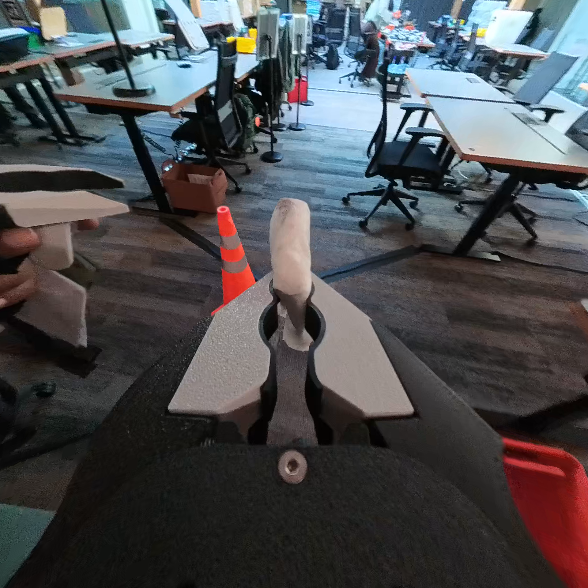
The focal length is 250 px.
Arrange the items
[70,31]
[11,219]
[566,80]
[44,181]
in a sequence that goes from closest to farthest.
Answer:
[11,219]
[44,181]
[70,31]
[566,80]

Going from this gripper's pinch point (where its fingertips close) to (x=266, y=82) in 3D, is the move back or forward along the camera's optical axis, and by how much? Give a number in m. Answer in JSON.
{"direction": "forward", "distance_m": 2.316}

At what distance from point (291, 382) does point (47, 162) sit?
343.6 cm

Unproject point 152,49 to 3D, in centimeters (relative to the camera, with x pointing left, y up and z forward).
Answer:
(201.6, 346.9, 350.4)

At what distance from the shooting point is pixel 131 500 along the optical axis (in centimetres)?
4.5

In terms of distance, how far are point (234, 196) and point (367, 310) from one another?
164.2 centimetres

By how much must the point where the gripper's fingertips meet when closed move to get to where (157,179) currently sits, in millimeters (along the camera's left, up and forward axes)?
(1057, 868, 1755)

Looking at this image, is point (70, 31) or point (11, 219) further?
point (70, 31)

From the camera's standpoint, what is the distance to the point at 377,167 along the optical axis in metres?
1.809

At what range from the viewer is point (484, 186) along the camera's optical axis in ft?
8.701

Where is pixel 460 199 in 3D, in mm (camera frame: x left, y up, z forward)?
(-1646, 933, 2444)

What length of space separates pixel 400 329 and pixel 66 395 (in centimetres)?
175.5

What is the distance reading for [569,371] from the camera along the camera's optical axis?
1.340 meters

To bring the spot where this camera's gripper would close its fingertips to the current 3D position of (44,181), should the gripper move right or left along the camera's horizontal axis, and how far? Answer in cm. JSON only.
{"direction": "left", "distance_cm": 20.3}

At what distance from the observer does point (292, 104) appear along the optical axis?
424.5 centimetres

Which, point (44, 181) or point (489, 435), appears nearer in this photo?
point (44, 181)

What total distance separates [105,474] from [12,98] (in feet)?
16.174

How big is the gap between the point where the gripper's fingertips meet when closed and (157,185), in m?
2.238

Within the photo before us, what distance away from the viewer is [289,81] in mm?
3455

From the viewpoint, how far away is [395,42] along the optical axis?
13.716 ft

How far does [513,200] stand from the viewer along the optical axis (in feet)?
6.641

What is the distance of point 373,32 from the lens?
4.532m

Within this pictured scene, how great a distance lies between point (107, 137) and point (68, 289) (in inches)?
127.53

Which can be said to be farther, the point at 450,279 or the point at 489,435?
the point at 450,279

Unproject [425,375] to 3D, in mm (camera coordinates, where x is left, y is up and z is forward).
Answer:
(-39, -24, 73)

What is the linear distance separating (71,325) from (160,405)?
1.330m

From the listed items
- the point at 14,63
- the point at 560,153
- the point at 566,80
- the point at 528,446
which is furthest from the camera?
the point at 566,80
